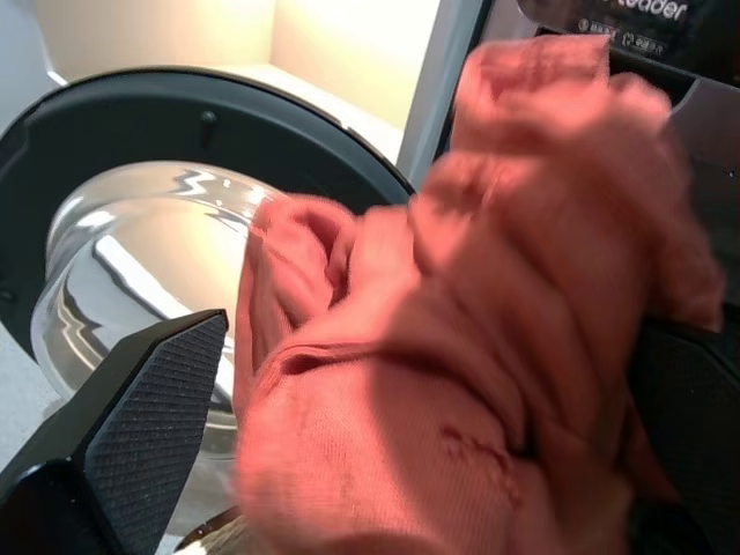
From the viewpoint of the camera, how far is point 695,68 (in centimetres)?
26.4

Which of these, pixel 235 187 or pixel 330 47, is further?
pixel 330 47

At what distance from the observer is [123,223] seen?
0.35m

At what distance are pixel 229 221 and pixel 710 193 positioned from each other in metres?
0.33

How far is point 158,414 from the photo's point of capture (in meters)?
0.08

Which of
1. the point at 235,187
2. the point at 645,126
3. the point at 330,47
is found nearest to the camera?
the point at 645,126

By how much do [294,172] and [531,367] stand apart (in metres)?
0.28

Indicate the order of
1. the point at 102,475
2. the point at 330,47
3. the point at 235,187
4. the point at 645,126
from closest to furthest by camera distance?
1. the point at 102,475
2. the point at 645,126
3. the point at 235,187
4. the point at 330,47

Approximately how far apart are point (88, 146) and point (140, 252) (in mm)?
84

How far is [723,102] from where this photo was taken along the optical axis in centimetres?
26.2

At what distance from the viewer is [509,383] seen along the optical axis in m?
0.09

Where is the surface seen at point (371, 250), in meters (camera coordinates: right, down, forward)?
(0.000, -0.008, 0.114)

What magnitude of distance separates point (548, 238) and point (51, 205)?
38.9 cm

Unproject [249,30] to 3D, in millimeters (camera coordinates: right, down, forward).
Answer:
(-212, -440, 795)

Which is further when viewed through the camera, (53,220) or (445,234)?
(53,220)

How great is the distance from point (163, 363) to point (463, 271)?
0.06m

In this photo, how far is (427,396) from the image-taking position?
3.33 inches

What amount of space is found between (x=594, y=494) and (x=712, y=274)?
0.157ft

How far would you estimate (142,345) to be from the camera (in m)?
0.08

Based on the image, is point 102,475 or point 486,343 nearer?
point 102,475

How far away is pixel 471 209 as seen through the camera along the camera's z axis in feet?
0.33

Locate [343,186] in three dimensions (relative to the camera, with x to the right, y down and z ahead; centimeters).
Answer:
(-1.9, -7.0, 34.0)

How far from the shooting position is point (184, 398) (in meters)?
0.09
